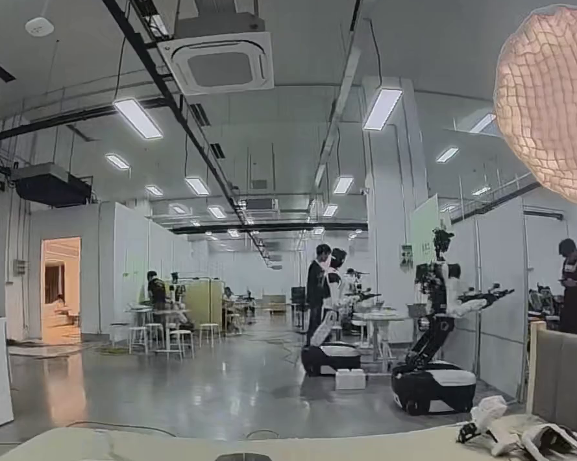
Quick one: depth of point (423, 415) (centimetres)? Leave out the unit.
265

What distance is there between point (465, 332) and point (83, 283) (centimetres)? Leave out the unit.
717

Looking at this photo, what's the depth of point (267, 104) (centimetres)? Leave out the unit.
786

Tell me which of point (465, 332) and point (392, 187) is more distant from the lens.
point (392, 187)

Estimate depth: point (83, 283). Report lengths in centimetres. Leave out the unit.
699

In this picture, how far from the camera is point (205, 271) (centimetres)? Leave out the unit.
801

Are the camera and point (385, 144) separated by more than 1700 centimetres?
no

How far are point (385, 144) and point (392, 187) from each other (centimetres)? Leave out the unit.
89

